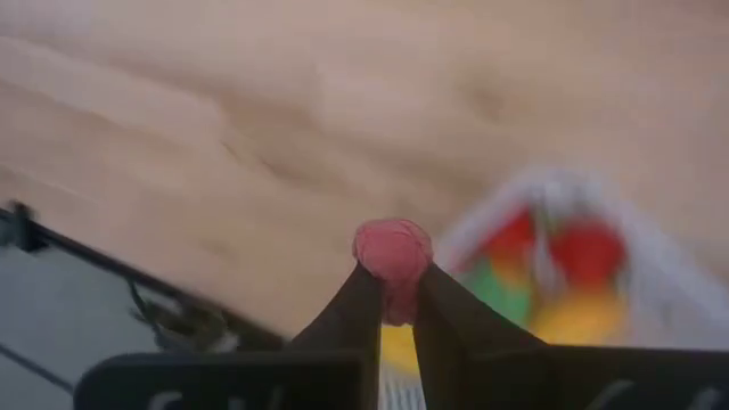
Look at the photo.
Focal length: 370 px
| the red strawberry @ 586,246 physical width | 2 in |
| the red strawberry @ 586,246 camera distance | 10 in |
